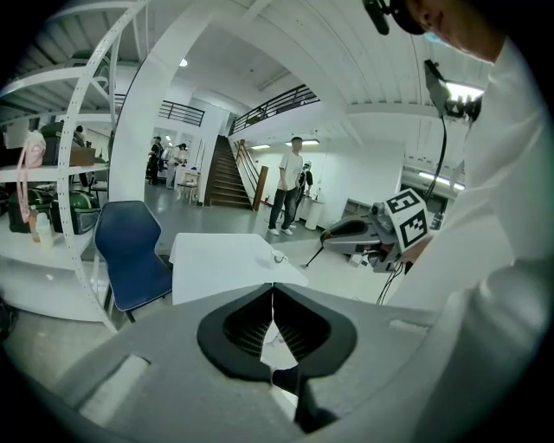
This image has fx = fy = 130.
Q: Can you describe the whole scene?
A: A gripper with black, ribbed fingers is in the foreground, facing a table with a white cover in a bright, white-walled room. A blue chair and a white metal shelving unit are on the left, while a second handheld device with black-and-white square markers is on the right. Farther back, people are standing near a staircase, and there are railings on an upper level.
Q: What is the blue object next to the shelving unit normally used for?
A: It is a chair, which is used for sitting on.
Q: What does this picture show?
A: It is a wide-angle view from a gripper in a large white indoor space, with a white-covered table, a blue chair, shelving, a staircase and several people.
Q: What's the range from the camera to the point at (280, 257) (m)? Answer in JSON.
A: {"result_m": 0.69}
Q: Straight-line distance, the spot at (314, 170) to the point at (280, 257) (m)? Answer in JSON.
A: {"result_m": 3.63}
